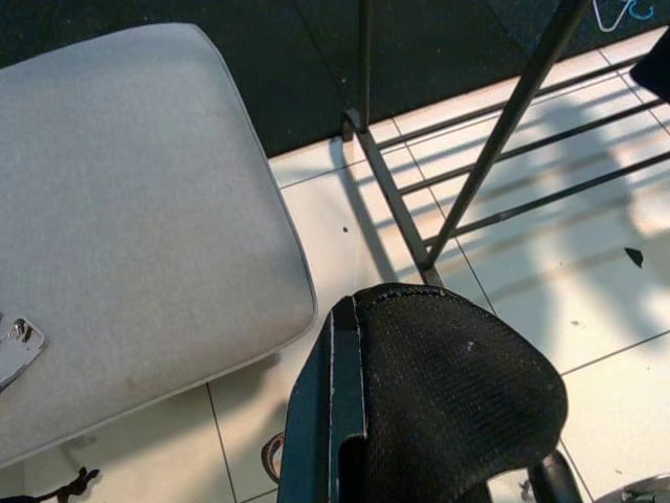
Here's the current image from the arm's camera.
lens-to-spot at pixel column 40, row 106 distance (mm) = 566
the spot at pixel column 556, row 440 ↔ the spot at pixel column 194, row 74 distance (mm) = 629
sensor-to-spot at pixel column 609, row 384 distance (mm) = 755
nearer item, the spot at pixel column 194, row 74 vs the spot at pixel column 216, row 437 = spot at pixel column 194, row 74
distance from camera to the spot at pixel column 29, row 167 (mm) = 523
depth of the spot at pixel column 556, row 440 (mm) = 77
